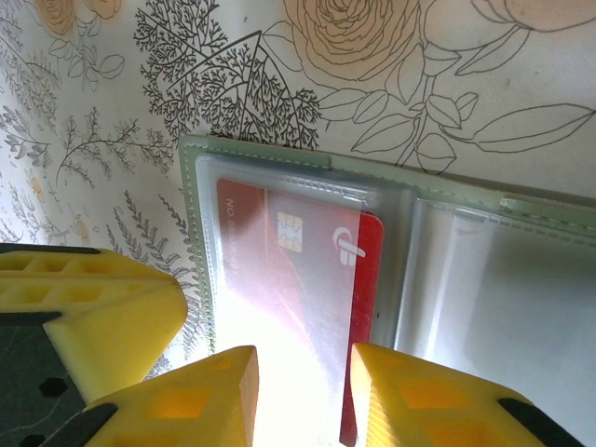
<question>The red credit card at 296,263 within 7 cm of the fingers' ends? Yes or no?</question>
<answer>yes</answer>
